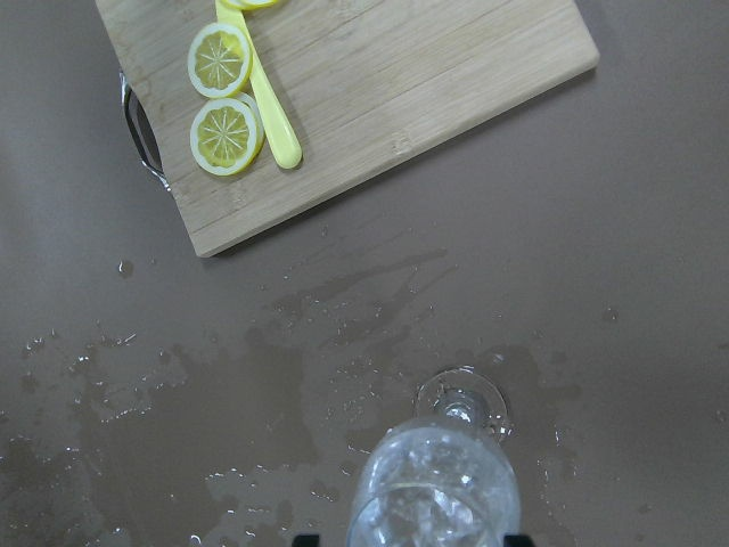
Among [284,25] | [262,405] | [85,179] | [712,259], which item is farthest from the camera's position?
[85,179]

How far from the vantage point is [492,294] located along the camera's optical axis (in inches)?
15.05

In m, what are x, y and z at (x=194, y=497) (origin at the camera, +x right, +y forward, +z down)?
(-0.146, 0.448, 0.192)

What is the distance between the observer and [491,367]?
15.09 inches

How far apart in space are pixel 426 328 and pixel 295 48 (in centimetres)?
23.4

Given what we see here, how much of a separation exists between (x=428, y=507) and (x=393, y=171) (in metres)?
0.258

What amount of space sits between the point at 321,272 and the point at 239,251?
0.240 feet

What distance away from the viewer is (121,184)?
46.0cm

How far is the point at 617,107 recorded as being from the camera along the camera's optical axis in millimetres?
359

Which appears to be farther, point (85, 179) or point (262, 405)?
point (85, 179)

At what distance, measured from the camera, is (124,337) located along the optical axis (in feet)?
1.518

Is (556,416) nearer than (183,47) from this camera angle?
Yes

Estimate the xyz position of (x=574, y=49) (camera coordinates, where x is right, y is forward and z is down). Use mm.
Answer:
(139, 350, -148)

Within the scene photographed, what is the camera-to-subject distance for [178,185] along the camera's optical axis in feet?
1.399

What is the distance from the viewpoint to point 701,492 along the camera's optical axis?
35.0 cm

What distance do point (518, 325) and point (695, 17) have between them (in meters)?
0.235

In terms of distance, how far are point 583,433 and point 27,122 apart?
1.773ft

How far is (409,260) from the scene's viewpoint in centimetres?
39.7

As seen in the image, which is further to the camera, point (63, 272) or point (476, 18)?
point (63, 272)

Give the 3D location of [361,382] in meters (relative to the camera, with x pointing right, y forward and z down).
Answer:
(-0.003, 0.408, 0.086)

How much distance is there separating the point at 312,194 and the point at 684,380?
28.9 cm

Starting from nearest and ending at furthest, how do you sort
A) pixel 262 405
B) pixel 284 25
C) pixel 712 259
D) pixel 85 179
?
pixel 712 259 < pixel 284 25 < pixel 262 405 < pixel 85 179

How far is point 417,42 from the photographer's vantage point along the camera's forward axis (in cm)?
37.6
